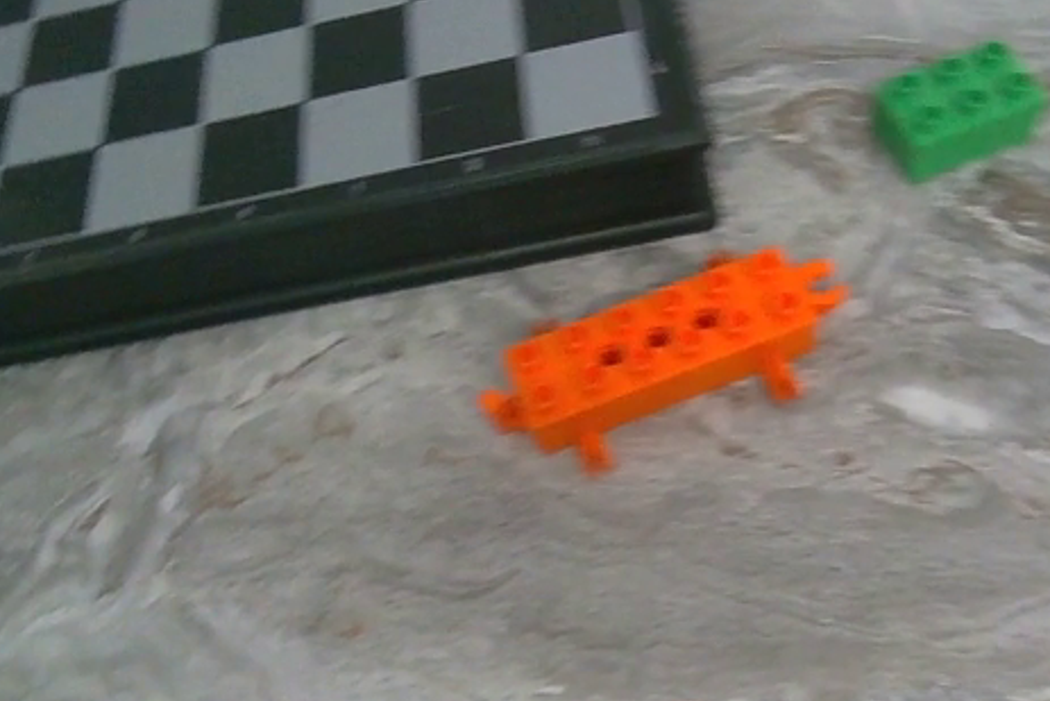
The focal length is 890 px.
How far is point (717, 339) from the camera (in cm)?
27.8
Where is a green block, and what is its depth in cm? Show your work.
Position in the image: (969, 107)
Edges: (940, 59), (977, 156)
Size in pixels = √((977 - 940)² + (156 - 59)²) = 104 px
Physical size ≈ 3.6 cm
Distance from the camera = focal length × physical size / size in pixels = 890 × 3.6 / 104 = 30.8 cm
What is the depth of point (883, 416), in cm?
28.0
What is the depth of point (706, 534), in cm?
27.3
